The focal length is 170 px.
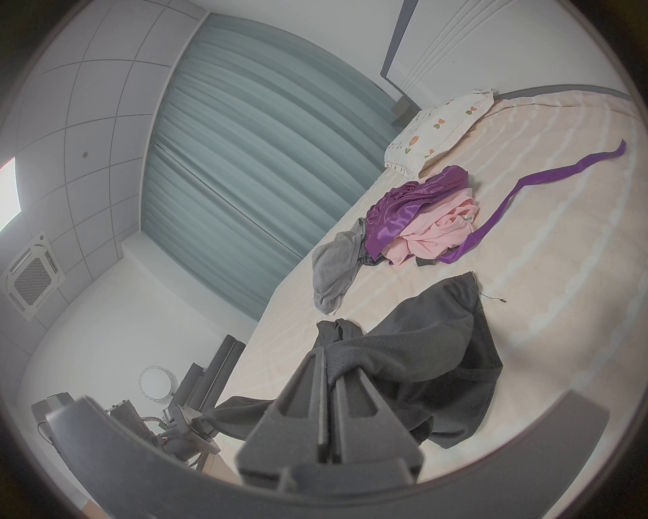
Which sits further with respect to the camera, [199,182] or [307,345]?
[199,182]

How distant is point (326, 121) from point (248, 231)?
4.470 ft

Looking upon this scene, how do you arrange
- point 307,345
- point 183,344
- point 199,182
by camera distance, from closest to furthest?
point 307,345, point 199,182, point 183,344

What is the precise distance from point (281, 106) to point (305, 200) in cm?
86.9

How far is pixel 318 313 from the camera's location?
55.1 centimetres

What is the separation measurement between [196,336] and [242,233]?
1.884m

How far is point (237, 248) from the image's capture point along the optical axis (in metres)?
2.018

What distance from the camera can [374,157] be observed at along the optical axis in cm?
130.0

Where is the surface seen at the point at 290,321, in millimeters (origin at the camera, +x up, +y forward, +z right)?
(-272, 737, -148)

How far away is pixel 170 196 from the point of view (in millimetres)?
1738

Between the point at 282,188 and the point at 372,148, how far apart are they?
87.3cm

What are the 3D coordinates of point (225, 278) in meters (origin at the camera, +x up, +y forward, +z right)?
(-0.274, 2.348, -1.430)

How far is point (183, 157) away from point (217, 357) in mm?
2609

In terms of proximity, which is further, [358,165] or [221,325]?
[221,325]

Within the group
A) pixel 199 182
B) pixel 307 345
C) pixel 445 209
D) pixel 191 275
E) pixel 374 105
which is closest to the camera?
pixel 445 209

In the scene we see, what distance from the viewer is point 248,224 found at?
1.820 meters

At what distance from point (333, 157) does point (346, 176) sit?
200mm

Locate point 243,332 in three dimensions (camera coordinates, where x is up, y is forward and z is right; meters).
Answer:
(-1.165, 2.542, -1.290)

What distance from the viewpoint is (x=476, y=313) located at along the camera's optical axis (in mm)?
150

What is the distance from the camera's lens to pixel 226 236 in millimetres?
1944

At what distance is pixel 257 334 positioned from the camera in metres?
1.151

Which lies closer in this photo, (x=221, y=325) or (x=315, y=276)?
(x=315, y=276)

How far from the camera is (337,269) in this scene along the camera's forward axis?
508mm
